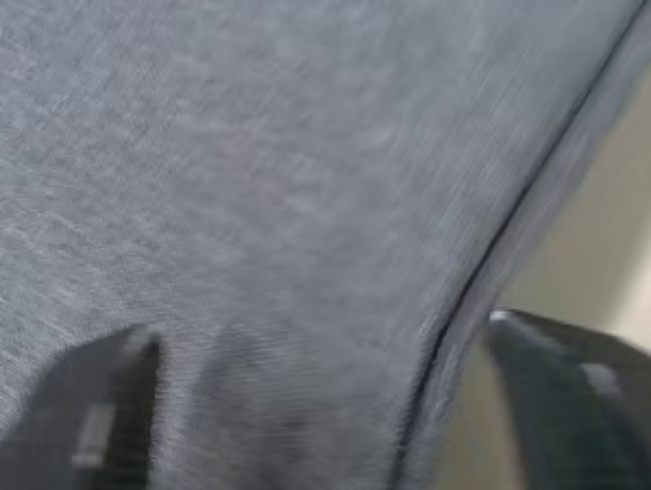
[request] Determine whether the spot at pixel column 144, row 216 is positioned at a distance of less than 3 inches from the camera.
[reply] Nope.
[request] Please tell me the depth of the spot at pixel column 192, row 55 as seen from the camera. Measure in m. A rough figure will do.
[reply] 0.13 metres.
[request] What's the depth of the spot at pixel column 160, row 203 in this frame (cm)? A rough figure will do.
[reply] 12 centimetres.
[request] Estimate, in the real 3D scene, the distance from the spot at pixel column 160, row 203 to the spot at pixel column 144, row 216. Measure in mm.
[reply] 3 millimetres.
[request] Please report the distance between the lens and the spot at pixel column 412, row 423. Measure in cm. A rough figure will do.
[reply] 10 centimetres.
